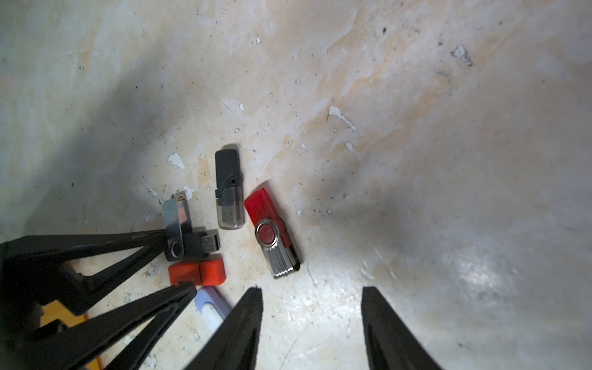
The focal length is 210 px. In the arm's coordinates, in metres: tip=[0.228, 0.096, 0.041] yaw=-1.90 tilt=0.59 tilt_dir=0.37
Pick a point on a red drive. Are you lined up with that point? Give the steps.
Red drive: pixel (272, 235)
Where the gripper would land: (333, 268)
Error right in the image ~ -0.036 m
Error up in the image ~ 0.017 m
Image right, in the arm's axes = (cos(yaw), sin(yaw)) = (cos(-1.90), sin(-1.90)) = (-0.323, -0.946)
Image up, in the arm's axes = (-sin(yaw), cos(yaw)) = (0.946, -0.323)
Move = error right * image right + error up * image up = -0.036 * (-0.323, -0.946) + 0.017 * (0.946, -0.323) = (0.028, 0.029) m
Goal = tip + move = (0.228, 0.096) + (0.028, 0.029) = (0.256, 0.125) m
Length of the move = sqrt(0.028**2 + 0.029**2) = 0.040 m
Lined up (within 0.02 m)? 0.040 >= 0.02, so no
